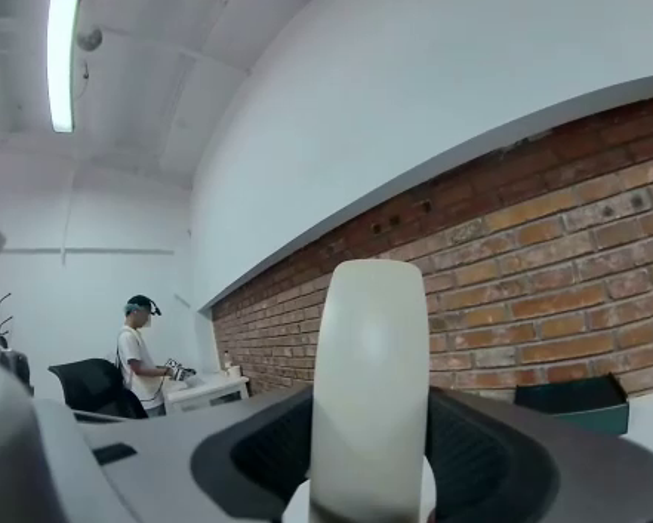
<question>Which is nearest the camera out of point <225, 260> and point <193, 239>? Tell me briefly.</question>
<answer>Of point <225, 260> and point <193, 239>, nearest the camera position is point <225, 260>.</answer>
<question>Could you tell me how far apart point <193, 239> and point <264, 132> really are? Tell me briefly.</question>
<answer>In the real scene, point <193, 239> and point <264, 132> are separated by 1.93 m, point to point.</answer>
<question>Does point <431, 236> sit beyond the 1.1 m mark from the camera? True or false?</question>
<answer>false</answer>
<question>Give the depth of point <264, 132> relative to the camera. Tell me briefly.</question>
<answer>Seen from the camera, point <264, 132> lies at a depth of 1.22 m.</answer>
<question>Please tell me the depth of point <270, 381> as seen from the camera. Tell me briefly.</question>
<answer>From the lens, point <270, 381> is about 1.38 m away.</answer>
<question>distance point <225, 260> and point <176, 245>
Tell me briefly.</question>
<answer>The distance from point <225, 260> to point <176, 245> is 1.65 m.</answer>
